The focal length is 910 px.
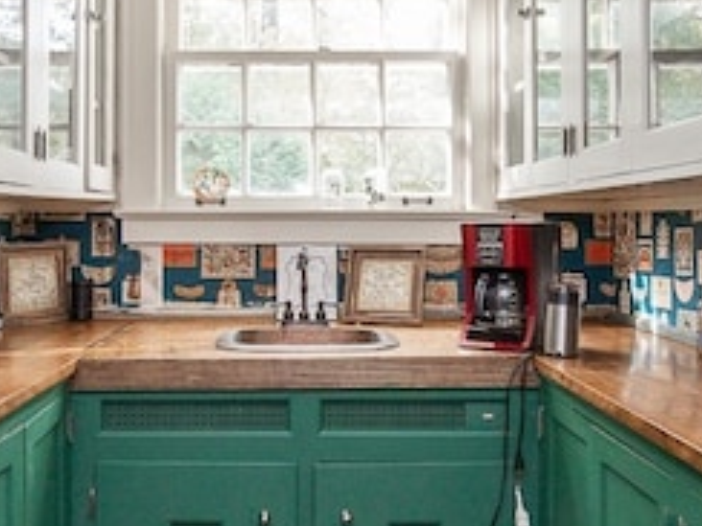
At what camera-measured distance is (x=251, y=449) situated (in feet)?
7.52

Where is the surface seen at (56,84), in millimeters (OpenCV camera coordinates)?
(-798, -481, 2412)

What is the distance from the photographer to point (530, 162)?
268 centimetres

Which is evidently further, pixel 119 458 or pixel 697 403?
pixel 119 458

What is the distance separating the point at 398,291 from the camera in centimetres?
308

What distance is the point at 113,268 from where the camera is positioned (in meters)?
3.12

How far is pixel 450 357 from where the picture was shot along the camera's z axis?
7.67 ft

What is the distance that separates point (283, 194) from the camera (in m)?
3.17

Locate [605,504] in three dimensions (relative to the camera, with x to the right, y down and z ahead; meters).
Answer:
(0.50, 0.48, 1.84)

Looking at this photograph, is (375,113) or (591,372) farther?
(375,113)

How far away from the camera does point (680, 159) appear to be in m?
1.72

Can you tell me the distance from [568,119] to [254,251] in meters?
1.24

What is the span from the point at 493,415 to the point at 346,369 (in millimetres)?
393

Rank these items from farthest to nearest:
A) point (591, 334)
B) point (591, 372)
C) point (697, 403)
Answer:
1. point (591, 334)
2. point (591, 372)
3. point (697, 403)

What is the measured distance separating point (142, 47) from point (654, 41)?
1.85 meters

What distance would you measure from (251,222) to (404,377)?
1.02m

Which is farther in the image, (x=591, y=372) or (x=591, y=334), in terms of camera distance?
(x=591, y=334)

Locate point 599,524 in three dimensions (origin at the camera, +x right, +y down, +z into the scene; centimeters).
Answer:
(50, 53, 187)

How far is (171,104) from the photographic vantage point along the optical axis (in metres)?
3.16

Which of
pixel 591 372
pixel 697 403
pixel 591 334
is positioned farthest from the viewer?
pixel 591 334

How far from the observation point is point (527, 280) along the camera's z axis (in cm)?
243

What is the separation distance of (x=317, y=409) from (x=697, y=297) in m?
1.10

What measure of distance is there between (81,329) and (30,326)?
0.18 m
